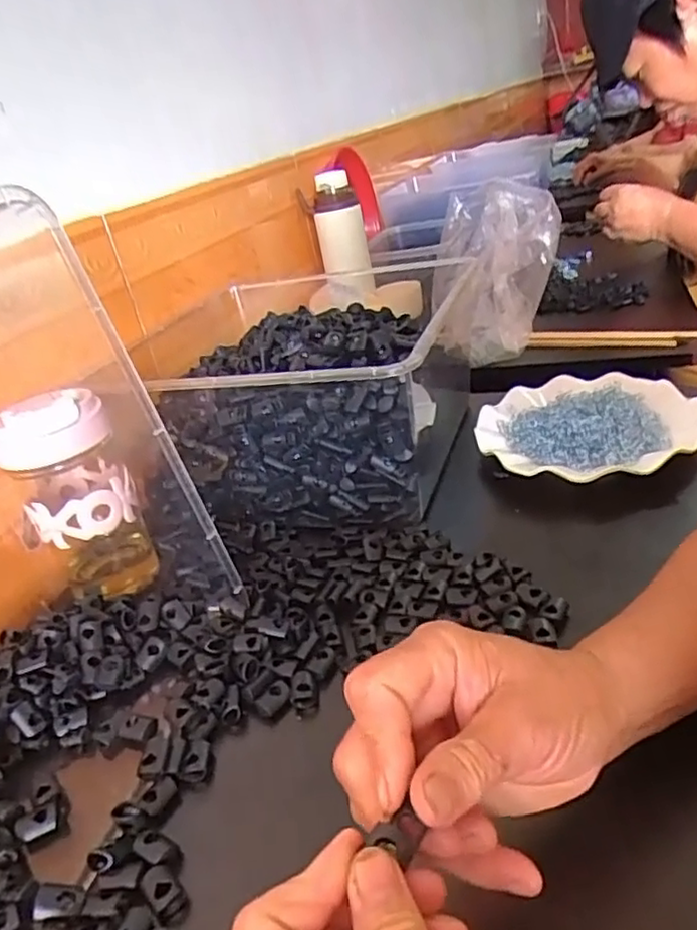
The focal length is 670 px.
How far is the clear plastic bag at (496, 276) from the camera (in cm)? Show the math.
Edges: (516, 182), (470, 366)
Real size ≈ 22.1 cm
Apparent size = √((516 − 470)² + (366 − 182)²) = 190 px
Distance from the camera = focal length × real size ÷ apparent size = 670 × 22.1 ÷ 190 = 77.9 cm
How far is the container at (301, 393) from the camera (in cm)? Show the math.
Edges: (141, 375), (468, 375)
Real size ≈ 29.4 cm
Apparent size = 468 − 141 = 327 px
Distance from the camera = focal length × real size ÷ apparent size = 670 × 29.4 ÷ 327 = 60.2 cm
